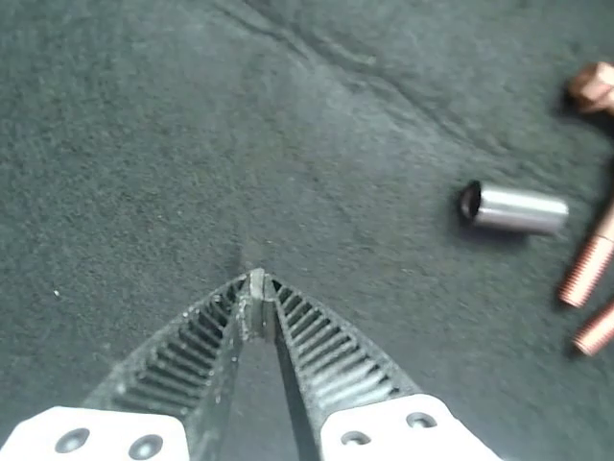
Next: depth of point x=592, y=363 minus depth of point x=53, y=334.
2.4 cm
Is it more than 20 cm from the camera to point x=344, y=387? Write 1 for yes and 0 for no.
0
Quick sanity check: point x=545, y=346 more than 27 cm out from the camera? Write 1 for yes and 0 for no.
0
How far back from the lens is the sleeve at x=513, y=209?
15.8 cm
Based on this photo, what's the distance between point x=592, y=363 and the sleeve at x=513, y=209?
7.6 cm
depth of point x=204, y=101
16.0 cm
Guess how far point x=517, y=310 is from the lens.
17.3 cm
